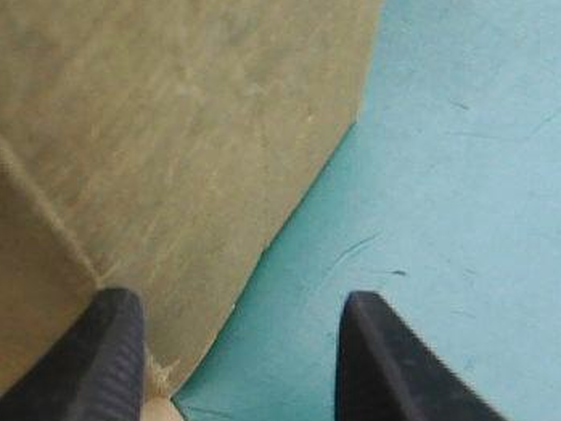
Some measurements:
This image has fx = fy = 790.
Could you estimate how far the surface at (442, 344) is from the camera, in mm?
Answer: 232 millimeters
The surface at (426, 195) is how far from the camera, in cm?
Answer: 24.2 centimeters
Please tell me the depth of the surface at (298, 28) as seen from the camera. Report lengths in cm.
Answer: 14.3 centimeters
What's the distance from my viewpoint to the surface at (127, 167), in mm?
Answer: 111 millimeters
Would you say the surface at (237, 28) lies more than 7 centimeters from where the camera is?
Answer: yes
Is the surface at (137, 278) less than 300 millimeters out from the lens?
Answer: yes
